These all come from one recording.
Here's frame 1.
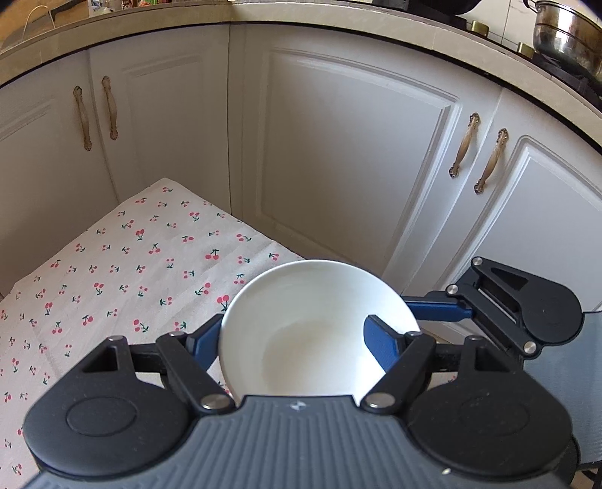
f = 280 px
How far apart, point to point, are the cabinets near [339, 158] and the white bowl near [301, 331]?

54 centimetres

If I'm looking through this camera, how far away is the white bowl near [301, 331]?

16 centimetres

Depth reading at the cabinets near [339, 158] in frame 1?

62 centimetres

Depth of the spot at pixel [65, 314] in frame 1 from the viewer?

22 centimetres

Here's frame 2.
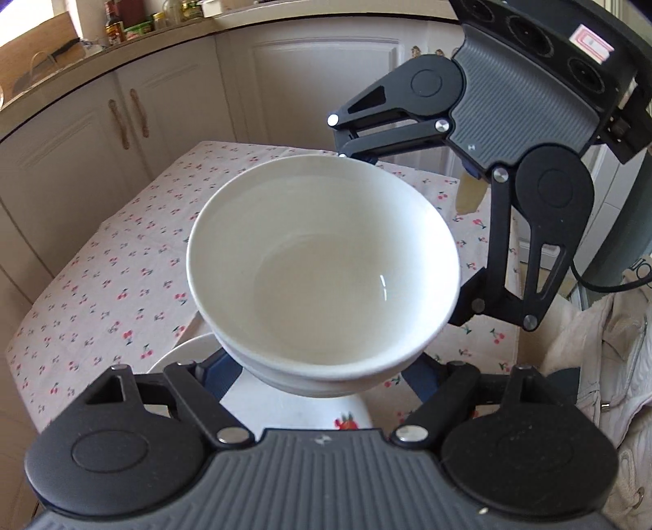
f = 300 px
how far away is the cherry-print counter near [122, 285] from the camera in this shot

32 centimetres

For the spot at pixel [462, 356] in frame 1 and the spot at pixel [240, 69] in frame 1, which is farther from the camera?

the spot at pixel [240, 69] in frame 1

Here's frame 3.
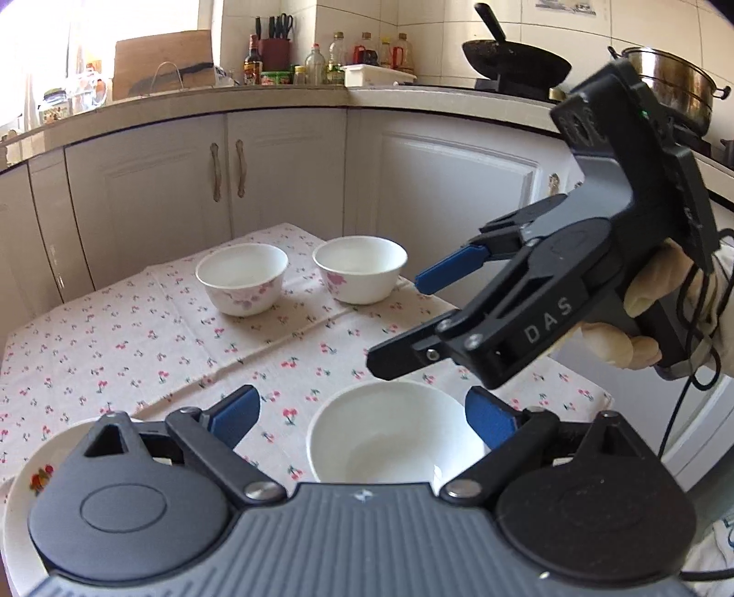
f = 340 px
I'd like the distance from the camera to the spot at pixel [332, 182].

96 centimetres

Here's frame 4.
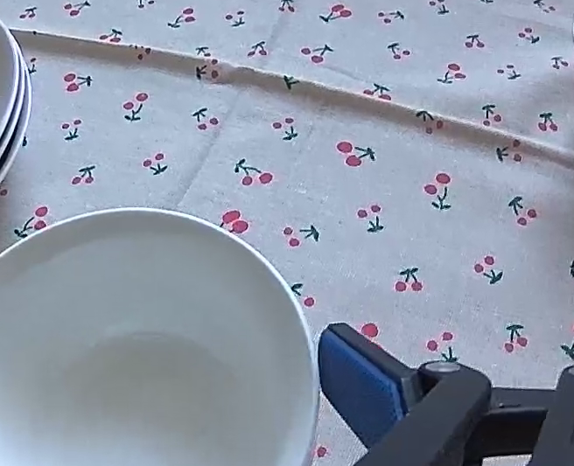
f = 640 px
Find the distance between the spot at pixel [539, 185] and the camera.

27 centimetres

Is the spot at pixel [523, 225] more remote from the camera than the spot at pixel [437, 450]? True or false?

true

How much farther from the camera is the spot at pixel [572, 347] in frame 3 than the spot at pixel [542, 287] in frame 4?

40 centimetres

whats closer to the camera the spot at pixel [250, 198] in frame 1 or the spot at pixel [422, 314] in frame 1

the spot at pixel [422, 314] in frame 1

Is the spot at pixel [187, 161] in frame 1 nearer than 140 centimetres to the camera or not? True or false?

true

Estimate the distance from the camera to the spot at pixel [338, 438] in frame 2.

6 centimetres

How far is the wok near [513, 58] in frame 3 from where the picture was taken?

60 centimetres

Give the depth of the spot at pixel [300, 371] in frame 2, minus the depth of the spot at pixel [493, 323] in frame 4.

-15 centimetres

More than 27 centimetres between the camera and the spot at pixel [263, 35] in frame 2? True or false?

true

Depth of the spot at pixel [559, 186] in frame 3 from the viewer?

56 centimetres

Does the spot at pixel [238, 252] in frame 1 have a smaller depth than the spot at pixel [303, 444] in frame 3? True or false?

false

